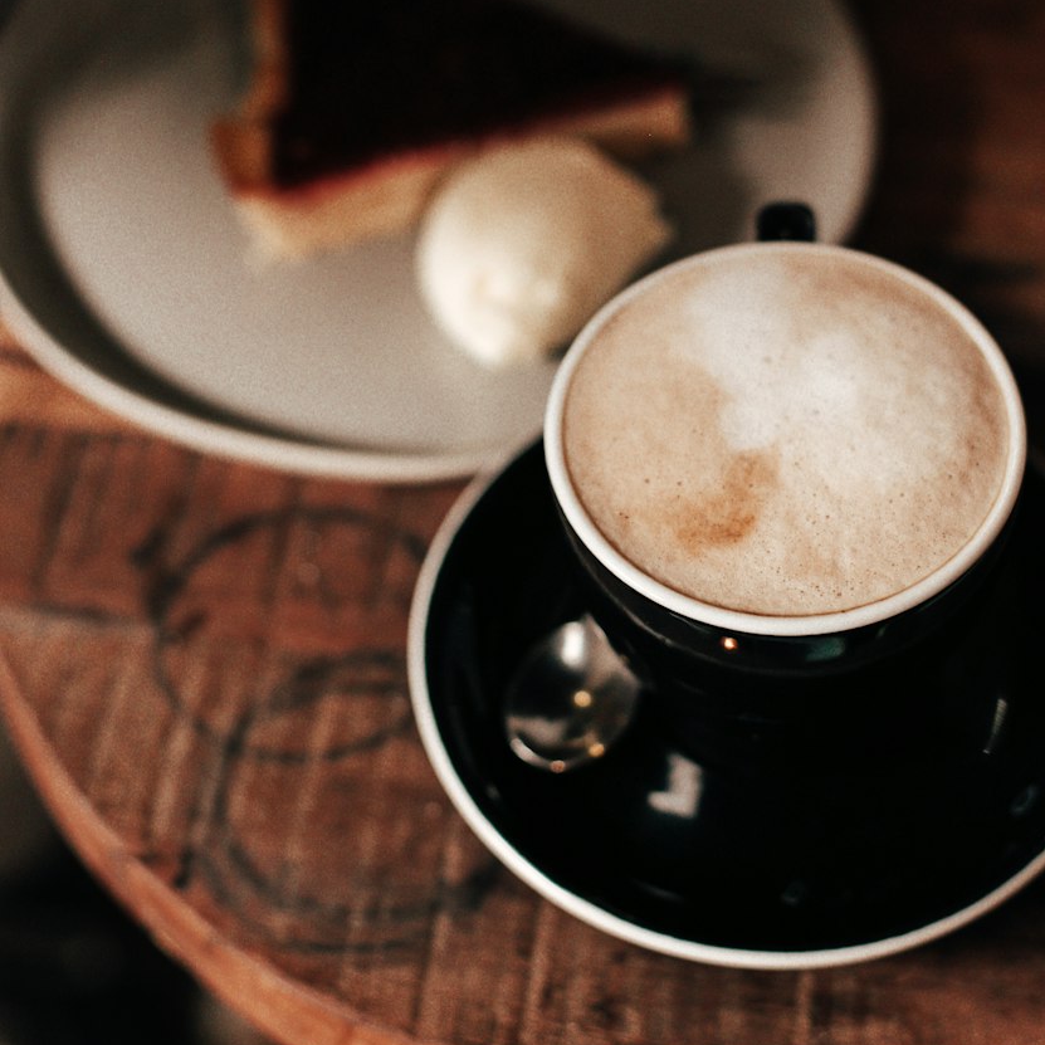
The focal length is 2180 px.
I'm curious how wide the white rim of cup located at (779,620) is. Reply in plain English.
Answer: roughly 8.1 centimeters
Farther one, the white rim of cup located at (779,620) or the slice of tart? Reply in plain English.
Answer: That would be the slice of tart.
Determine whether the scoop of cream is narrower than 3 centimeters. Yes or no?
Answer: no
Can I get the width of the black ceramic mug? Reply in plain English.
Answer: Approximately 9.9 centimeters.
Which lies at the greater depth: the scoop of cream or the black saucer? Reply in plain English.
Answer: The more distant is the scoop of cream.
